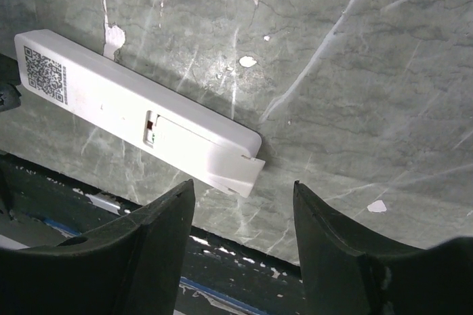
The QR label is on the left or the right of the end effector? Answer: left
What's the remaining forward stroke to the QR label? Use centimetres. No need to be exact. Number only. Answer: 6
